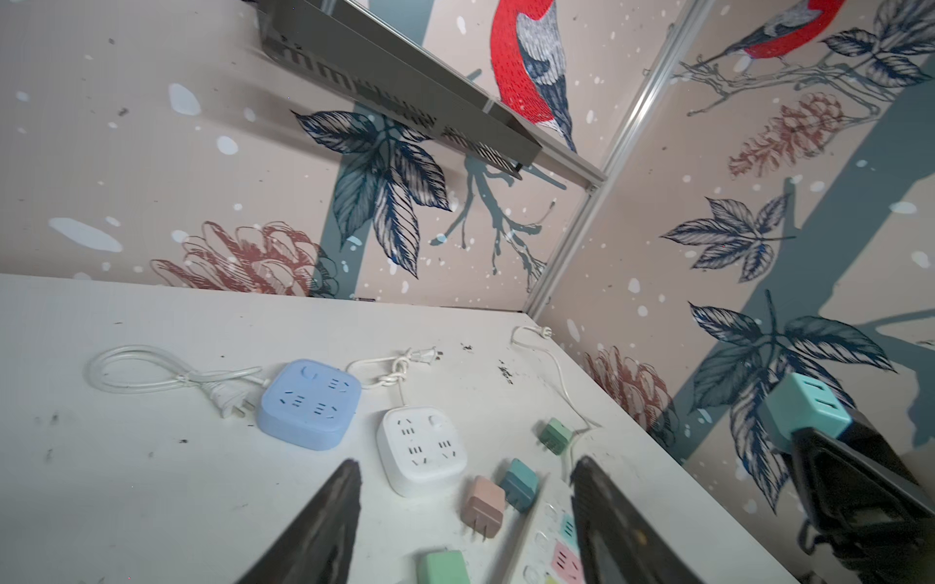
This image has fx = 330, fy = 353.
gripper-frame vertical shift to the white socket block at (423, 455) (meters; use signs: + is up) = -0.250
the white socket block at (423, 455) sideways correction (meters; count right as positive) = -0.045
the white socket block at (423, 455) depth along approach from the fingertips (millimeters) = 199
